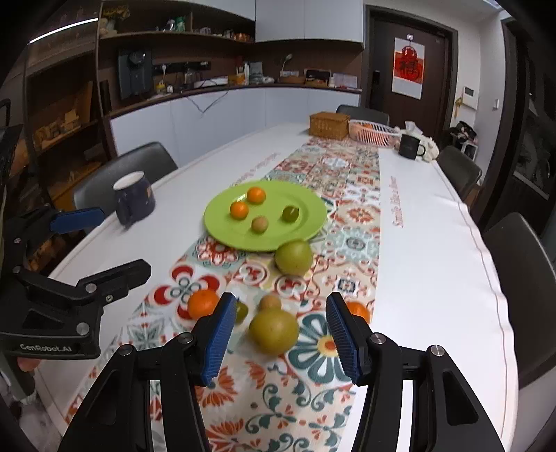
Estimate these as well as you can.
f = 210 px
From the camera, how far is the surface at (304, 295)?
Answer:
26.6 cm.
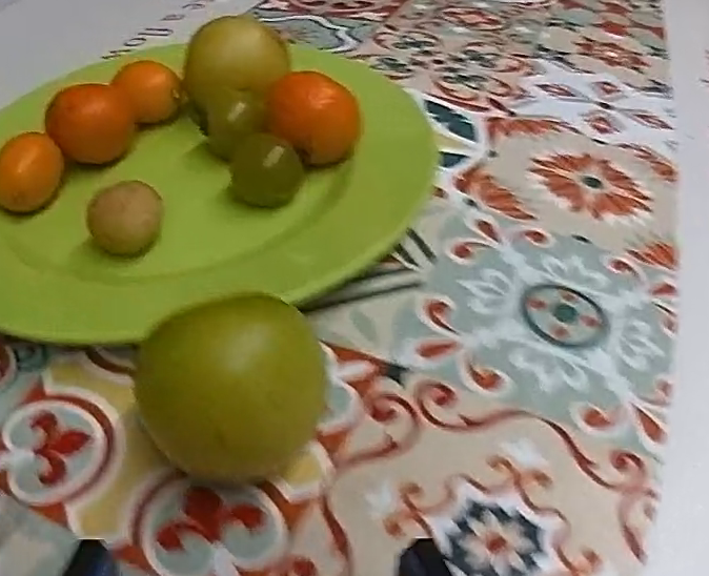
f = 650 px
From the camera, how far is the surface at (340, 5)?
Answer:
44.3 cm.
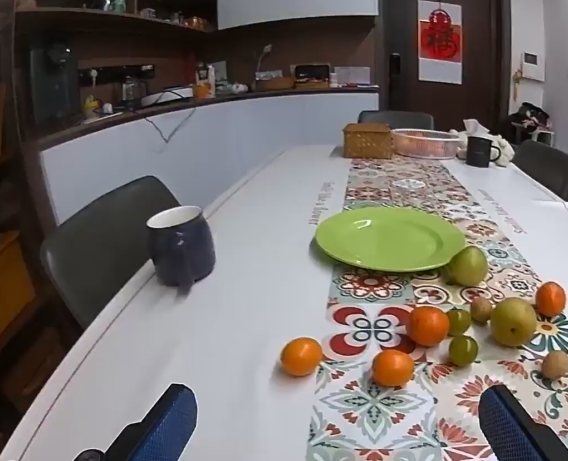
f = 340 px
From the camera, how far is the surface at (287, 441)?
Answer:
21.7 cm.
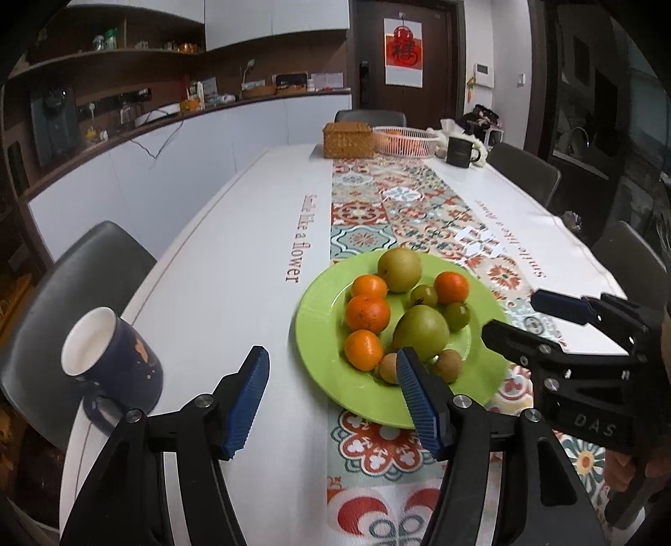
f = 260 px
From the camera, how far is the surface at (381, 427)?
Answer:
18.2 cm.
